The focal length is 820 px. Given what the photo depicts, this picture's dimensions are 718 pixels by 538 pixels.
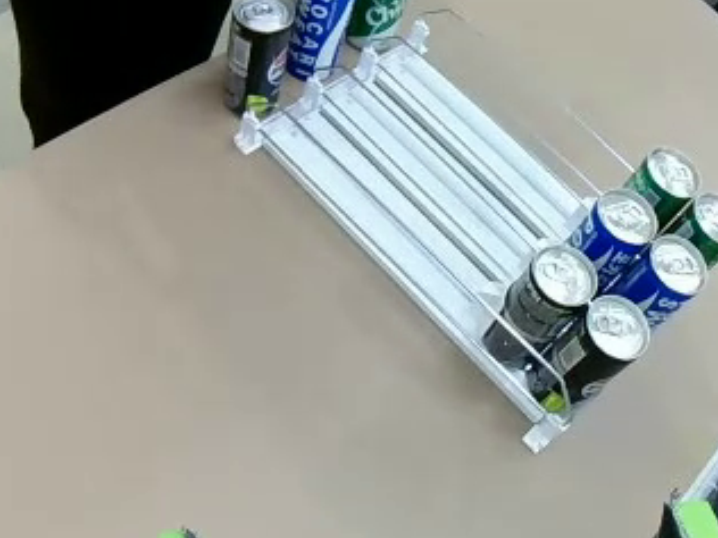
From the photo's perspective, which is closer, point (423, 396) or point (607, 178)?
point (423, 396)

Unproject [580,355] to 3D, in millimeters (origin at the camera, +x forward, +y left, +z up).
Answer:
(587, -162, -63)

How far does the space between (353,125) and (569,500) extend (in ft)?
1.28

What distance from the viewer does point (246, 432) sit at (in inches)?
23.77

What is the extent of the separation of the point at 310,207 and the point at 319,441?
21.0 centimetres

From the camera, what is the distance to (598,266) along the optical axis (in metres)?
0.63

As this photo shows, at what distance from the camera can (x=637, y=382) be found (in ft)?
2.32

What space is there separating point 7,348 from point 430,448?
0.34 m

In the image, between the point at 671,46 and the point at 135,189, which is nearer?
the point at 135,189

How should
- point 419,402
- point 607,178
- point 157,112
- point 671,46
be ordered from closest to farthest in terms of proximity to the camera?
point 419,402
point 157,112
point 607,178
point 671,46

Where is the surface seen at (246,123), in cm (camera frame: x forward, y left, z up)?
(71.3, 9.9, 12.8)

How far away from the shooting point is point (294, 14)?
739 millimetres

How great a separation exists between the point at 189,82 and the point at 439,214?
26.5 cm

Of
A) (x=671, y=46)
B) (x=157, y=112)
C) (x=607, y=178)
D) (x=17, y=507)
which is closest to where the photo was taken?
(x=17, y=507)

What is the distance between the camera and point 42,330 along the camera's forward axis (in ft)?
1.98

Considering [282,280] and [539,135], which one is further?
[539,135]

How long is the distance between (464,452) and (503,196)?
0.26m

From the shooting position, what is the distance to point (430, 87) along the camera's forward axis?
818mm

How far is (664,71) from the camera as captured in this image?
0.94 metres

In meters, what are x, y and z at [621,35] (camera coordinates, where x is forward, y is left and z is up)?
(0.955, -0.323, 0.290)

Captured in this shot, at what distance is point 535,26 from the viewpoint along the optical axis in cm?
92.0

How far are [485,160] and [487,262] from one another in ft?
0.38

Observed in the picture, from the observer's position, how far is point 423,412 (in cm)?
64.7
